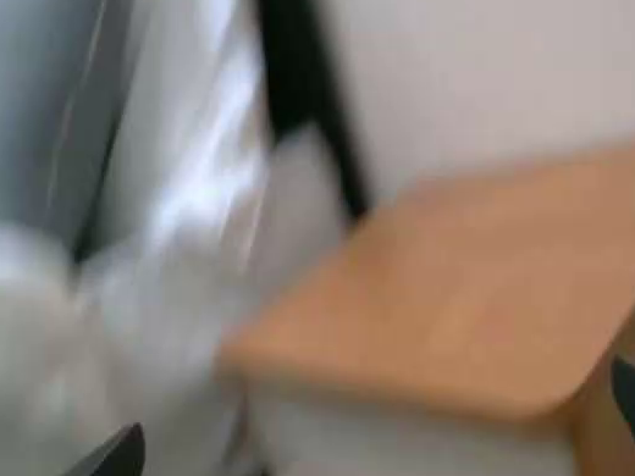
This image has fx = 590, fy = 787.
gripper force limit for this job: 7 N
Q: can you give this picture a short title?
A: blurry wooden tabletop beside whitish material
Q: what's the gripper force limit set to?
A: 7 N
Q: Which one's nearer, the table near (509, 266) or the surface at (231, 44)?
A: the table near (509, 266)
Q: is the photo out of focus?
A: yes, everything in it looks blurry.
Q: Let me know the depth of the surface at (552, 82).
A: 59.7 centimetres
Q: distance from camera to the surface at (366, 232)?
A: 74.1 centimetres
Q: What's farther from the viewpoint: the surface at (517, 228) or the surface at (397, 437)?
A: the surface at (517, 228)
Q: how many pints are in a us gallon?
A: 8 pints
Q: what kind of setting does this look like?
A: it looks like an indoor spot with a wood-coloured tabletop near a pale wall.
